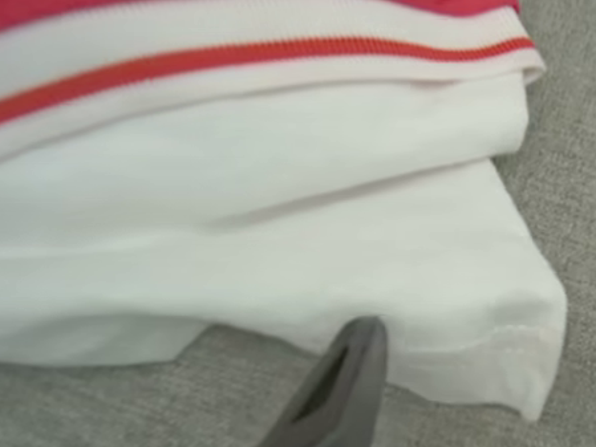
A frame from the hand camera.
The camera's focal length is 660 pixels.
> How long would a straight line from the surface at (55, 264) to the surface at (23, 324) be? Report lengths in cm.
1
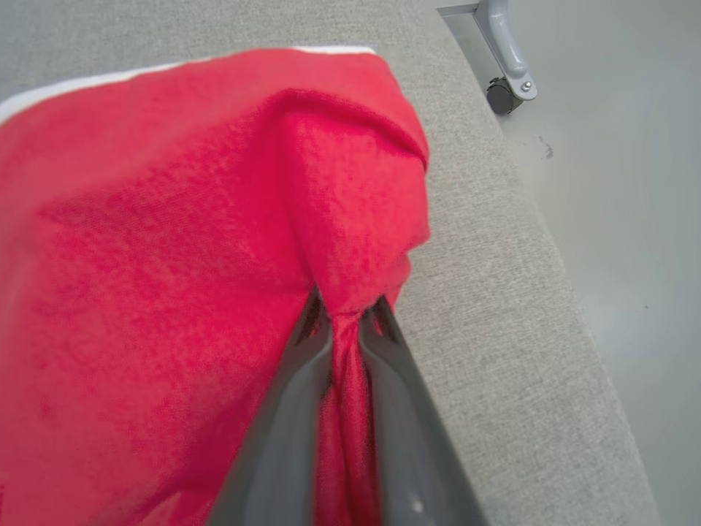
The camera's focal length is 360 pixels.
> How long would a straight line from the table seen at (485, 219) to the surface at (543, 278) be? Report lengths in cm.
4
